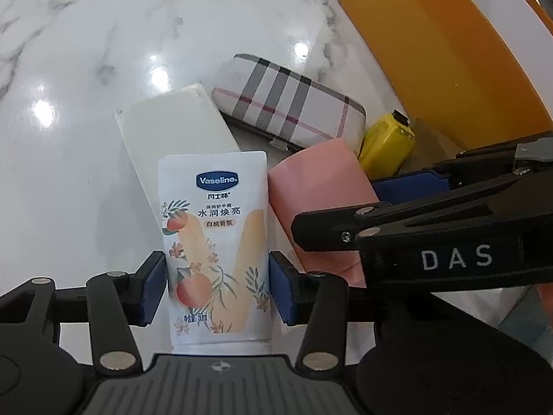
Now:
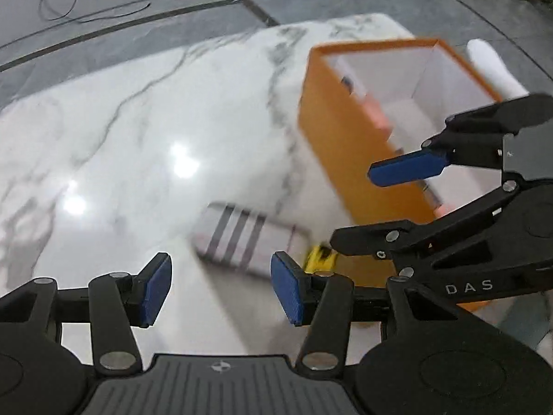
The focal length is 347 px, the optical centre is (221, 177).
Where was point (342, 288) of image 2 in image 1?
on the gripper
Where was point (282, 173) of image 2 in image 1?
[322, 42]
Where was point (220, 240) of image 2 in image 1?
[252, 99]
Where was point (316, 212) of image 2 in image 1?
[363, 91]
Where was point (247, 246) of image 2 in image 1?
[289, 112]
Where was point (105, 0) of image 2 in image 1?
out of view
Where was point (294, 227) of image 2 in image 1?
[346, 99]
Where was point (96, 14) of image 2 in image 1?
out of view
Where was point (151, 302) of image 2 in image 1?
on the gripper
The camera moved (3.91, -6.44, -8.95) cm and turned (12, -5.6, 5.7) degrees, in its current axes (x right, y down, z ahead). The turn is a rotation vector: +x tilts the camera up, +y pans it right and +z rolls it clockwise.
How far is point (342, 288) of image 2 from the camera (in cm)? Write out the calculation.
Match in image 1: it moves with the camera, so can't triangulate
Estimated depth ~ 9.2 cm
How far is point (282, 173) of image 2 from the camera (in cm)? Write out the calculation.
Match in image 1: (322, 42)
Lens distortion: too large to triangulate
Estimated depth ~ 37.6 cm
